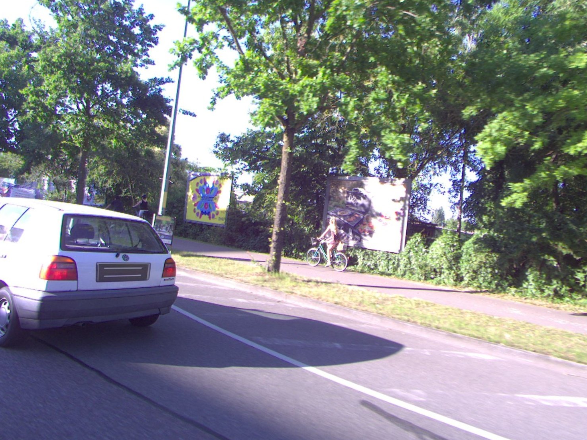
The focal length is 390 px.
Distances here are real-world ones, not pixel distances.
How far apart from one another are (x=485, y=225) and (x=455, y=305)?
23.4ft

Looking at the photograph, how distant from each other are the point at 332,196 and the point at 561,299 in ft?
30.7

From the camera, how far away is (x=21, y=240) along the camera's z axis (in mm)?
4718

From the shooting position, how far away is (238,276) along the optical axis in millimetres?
9989

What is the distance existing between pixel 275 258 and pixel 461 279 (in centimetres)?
677

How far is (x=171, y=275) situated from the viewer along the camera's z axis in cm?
436

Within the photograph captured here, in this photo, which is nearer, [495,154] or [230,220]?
[495,154]

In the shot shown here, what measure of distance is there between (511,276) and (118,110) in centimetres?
1619

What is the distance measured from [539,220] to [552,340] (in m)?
6.33

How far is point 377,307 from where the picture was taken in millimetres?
7849

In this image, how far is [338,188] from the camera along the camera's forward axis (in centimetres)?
1706

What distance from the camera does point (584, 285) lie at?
1146 cm

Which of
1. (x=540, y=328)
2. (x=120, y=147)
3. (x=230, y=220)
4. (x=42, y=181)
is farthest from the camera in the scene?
(x=42, y=181)

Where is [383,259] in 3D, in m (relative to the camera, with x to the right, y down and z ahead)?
(3.62, 1.51, 15.45)

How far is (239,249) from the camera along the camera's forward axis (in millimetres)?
17781

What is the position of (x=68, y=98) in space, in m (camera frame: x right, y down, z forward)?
(-8.51, -4.45, 15.89)

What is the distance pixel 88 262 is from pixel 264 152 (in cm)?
1459

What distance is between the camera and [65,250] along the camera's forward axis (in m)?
3.73

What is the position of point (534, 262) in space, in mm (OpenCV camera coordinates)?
(7392, 1248, 11484)

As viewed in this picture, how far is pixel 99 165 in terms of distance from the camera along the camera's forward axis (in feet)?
83.6

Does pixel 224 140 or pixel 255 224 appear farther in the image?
pixel 255 224

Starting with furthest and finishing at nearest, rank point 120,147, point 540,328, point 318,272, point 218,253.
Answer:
point 120,147 → point 218,253 → point 318,272 → point 540,328
